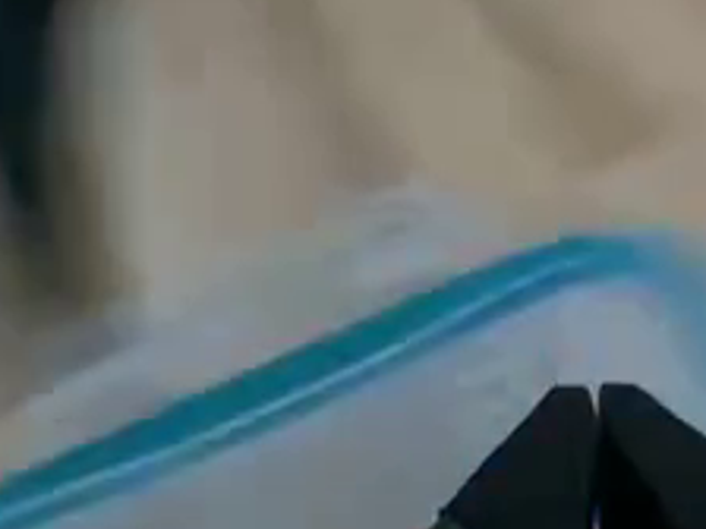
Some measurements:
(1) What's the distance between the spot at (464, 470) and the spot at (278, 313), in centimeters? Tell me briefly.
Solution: Measured in 3D, the distance from the spot at (464, 470) to the spot at (278, 313) is 7.4 centimeters.
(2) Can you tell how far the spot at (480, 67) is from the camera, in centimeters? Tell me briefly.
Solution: In this image, the depth of the spot at (480, 67) is roughly 32.6 centimeters.
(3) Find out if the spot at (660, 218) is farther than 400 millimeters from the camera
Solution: Nope
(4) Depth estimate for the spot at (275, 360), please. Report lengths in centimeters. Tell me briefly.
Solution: The depth of the spot at (275, 360) is 28.1 centimeters.
